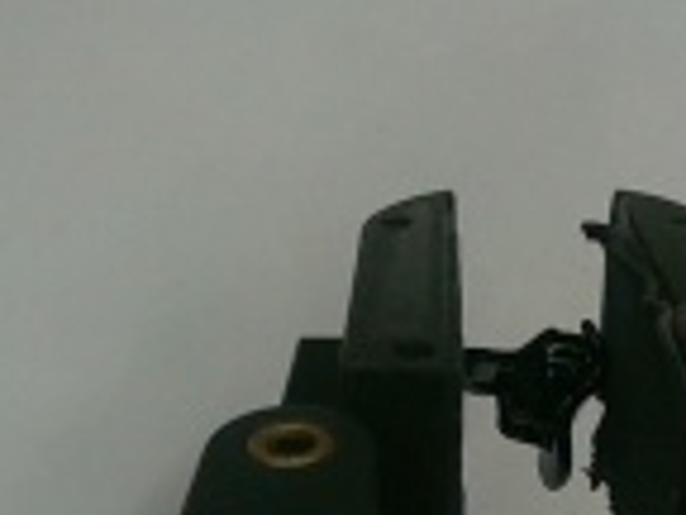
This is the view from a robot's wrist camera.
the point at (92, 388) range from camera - 20.8 cm
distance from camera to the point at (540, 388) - 8.5 cm
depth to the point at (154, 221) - 22.9 cm
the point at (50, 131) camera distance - 24.3 cm
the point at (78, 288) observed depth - 22.0 cm
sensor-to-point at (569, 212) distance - 22.6 cm
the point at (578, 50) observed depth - 25.1 cm
